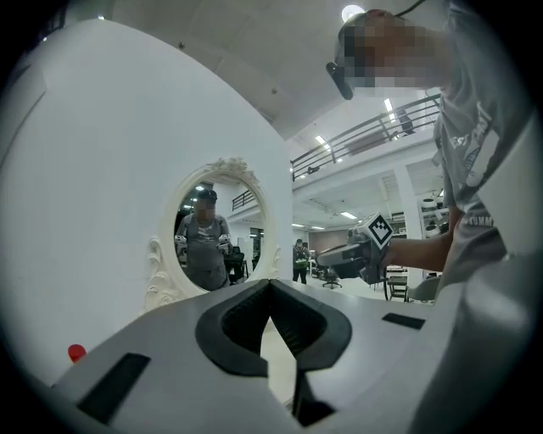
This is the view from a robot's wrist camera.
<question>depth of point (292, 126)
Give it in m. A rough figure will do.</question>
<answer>Roughly 3.88 m</answer>
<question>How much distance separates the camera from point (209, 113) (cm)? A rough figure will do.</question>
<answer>Roughly 55 cm</answer>
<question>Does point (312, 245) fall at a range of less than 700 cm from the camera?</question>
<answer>Yes</answer>
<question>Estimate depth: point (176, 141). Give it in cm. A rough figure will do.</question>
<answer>Roughly 43 cm</answer>
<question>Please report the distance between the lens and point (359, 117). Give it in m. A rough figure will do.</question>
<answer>Roughly 2.76 m</answer>
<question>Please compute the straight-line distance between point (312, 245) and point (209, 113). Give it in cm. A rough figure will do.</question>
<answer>Roughly 504 cm</answer>
